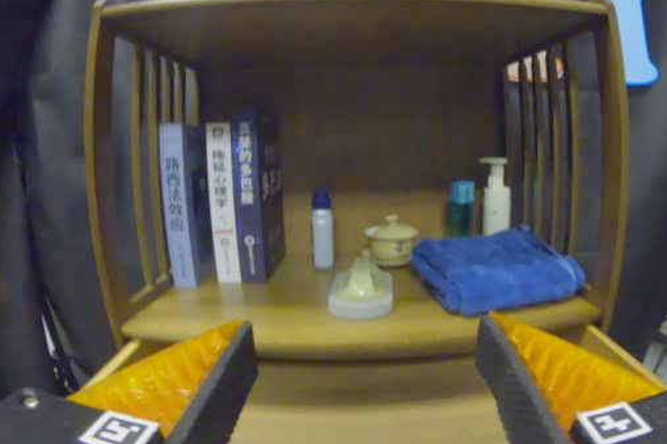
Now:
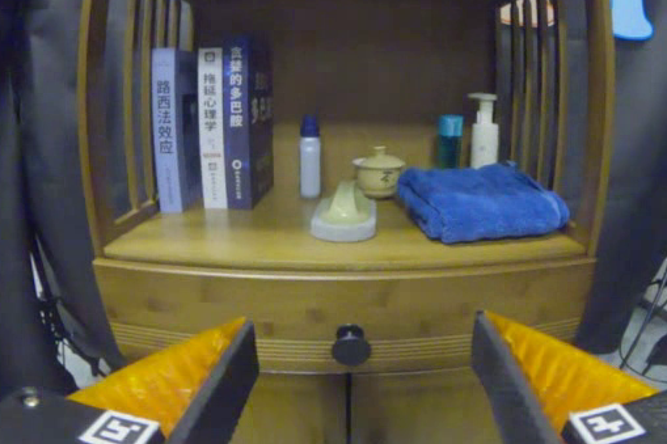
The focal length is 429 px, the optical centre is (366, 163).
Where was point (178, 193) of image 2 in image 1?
[192, 268]
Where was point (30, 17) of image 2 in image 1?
[32, 81]
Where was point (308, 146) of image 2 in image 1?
[320, 218]
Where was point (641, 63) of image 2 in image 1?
[648, 110]
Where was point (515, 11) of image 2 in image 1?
[523, 69]
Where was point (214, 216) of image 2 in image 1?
[228, 291]
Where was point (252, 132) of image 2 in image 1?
[263, 208]
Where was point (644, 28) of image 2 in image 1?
[649, 72]
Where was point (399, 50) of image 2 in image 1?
[407, 113]
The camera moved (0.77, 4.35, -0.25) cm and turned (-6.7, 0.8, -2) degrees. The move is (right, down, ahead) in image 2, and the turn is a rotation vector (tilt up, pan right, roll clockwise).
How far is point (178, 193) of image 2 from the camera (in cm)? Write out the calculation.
Match in image 1: (192, 268)
Lens distortion: too large to triangulate
Depth ≈ 54.4 cm
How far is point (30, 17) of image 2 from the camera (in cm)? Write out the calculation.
Match in image 1: (32, 81)
Lens distortion: too large to triangulate
Depth ≈ 57.7 cm
